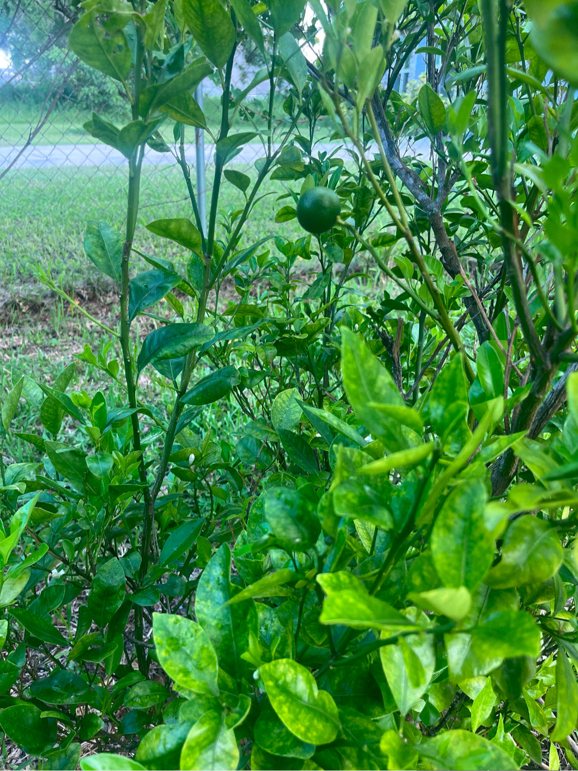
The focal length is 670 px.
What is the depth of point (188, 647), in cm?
41.3
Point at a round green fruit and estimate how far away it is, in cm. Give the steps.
Position in the image: (318, 210)
Opposite edges: (308, 231), (328, 188)
Size in the image = √((328 − 308)² + (231 − 188)²) = 47 px
Real size ≈ 3.9 cm
Depth = focal length × real size / size in the image = 670 × 3.9 / 47 = 55.6 cm
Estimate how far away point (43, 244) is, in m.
3.408
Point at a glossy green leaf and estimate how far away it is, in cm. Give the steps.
Position in the image: (223, 615)
Opposite edges: (213, 554), (238, 678)
Size in the image = √((238 − 213)² + (678 − 554)²) = 126 px
Real size ≈ 8.1 cm
Depth = focal length × real size / size in the image = 670 × 8.1 / 126 = 43.1 cm
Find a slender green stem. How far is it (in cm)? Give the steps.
Position in the image: (190, 189)
Opposite edges: (181, 127), (204, 252)
Size in the image = √((204 − 181)² + (252 − 127)²) = 127 px
Real size ≈ 12.7 cm
Depth = focal length × real size / size in the image = 670 × 12.7 / 127 = 67.0 cm
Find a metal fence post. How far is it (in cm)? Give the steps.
Position in the image: (201, 166)
Opposite edges: (198, 85), (204, 234)
Size in the image = √((204 − 198)² + (234 − 85)²) = 149 px
Real size ≈ 57.2 cm
Depth = focal length × real size / size in the image = 670 × 57.2 / 149 = 257.2 cm
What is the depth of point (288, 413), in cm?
71.3
